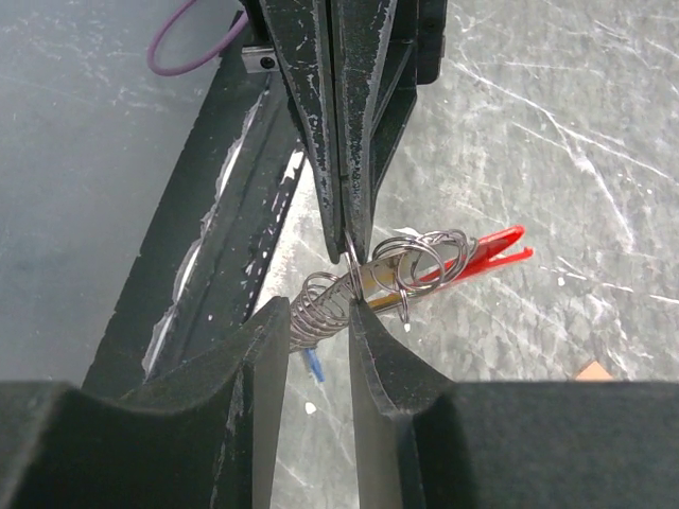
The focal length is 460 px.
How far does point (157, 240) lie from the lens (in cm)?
42.6

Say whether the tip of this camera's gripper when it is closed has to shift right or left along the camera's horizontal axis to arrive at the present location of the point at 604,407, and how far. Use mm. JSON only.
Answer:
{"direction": "right", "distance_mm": 26}

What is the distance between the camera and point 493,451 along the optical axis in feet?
0.100

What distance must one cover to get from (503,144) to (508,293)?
149 millimetres

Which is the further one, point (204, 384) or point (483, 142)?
point (483, 142)

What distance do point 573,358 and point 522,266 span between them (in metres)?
0.088

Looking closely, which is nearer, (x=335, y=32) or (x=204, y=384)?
(x=204, y=384)

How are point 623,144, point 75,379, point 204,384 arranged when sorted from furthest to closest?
point 623,144 → point 75,379 → point 204,384

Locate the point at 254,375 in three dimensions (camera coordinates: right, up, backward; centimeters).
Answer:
(-1.7, -2.3, -8.9)

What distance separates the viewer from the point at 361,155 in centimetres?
13.3

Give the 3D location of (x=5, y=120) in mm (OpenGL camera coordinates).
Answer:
(-352, 141, -475)

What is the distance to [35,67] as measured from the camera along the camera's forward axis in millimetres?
495

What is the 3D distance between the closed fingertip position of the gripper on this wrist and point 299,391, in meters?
0.257

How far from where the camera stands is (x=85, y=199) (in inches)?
17.43

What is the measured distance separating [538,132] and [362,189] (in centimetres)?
38.4

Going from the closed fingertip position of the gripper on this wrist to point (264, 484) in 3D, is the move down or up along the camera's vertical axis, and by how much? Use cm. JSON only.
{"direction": "down", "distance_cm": 3.4}

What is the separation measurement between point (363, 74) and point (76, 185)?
1.371 feet

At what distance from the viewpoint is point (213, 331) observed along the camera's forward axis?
40.2 centimetres

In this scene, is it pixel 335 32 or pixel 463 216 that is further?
pixel 463 216

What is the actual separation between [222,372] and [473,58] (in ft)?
1.597

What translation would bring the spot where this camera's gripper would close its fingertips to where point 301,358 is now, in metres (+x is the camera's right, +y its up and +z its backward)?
(-0.025, -0.071, -0.245)

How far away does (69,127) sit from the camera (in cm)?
46.9

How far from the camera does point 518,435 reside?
3.1 cm

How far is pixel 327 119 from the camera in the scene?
132 millimetres

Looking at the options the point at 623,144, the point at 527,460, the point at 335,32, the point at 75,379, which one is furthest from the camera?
the point at 623,144

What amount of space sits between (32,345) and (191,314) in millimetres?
144

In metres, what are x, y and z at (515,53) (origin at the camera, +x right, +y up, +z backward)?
(0.185, 0.212, -0.485)
